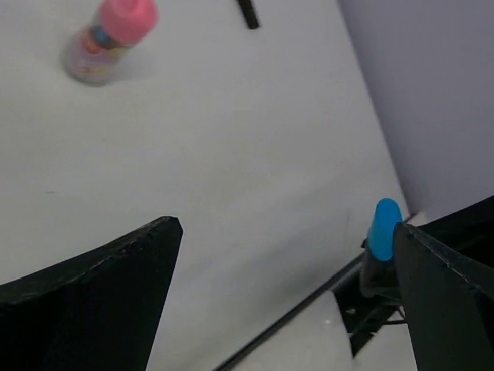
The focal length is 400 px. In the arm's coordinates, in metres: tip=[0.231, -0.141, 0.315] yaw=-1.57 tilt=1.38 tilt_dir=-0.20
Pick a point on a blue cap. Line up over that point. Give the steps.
Blue cap: at (385, 230)
Where the gripper would land: (39, 296)
Error right in the image ≈ 0.104 m
Error up in the image ≈ 0.026 m
Image right, in the arm's axes = (cos(yaw), sin(yaw)) = (cos(-1.57), sin(-1.57)) = (0.001, -1.000)
Image up, in the arm's axes = (-sin(yaw), cos(yaw)) = (1.000, 0.001)
Move = error right * image right + error up * image up = 0.104 * (0.001, -1.000) + 0.026 * (1.000, 0.001) = (0.026, -0.104) m
New position = tip + move = (0.231, -0.141) + (0.026, -0.104) = (0.257, -0.245) m
Distance to move = sqrt(0.026^2 + (-0.104)^2) = 0.107 m
Already lined up (within 0.02 m)? 0.107 >= 0.02, so no
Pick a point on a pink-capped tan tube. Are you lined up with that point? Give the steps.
Pink-capped tan tube: at (108, 31)
Where the gripper would land: (39, 296)
Error right in the image ≈ -0.027 m (as if seen from straight overhead; perspective puts the point's pixel right of the landing spot)
Error up in the image ≈ 0.212 m
Image right, in the arm's axes = (cos(yaw), sin(yaw)) = (cos(-1.57), sin(-1.57)) = (0.001, -1.000)
Image up, in the arm's axes = (-sin(yaw), cos(yaw)) = (1.000, 0.001)
Move = error right * image right + error up * image up = -0.027 * (0.001, -1.000) + 0.212 * (1.000, 0.001) = (0.212, 0.027) m
New position = tip + move = (0.231, -0.141) + (0.212, 0.027) = (0.443, -0.114) m
Distance to move = sqrt(0.212^2 + 0.027^2) = 0.214 m
Lined up (within 0.02 m)? 0.214 >= 0.02, so no
